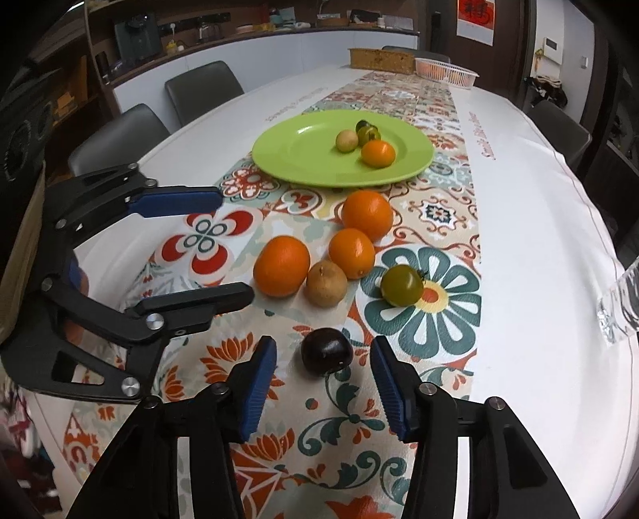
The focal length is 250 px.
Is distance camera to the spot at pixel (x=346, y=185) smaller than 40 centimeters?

yes

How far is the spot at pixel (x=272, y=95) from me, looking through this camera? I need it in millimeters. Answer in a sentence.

The range from the camera to the spot at pixel (x=272, y=95) is 507 millimeters.

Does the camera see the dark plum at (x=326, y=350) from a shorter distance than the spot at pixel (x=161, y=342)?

no

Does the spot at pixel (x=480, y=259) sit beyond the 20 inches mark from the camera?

no

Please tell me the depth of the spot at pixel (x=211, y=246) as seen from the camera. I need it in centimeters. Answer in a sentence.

Looking through the camera, the spot at pixel (x=211, y=246) is about 20.3 centimeters away.

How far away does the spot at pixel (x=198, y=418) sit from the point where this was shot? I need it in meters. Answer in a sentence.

From the viewpoint of this photo, the spot at pixel (x=198, y=418) is 0.059 meters away.

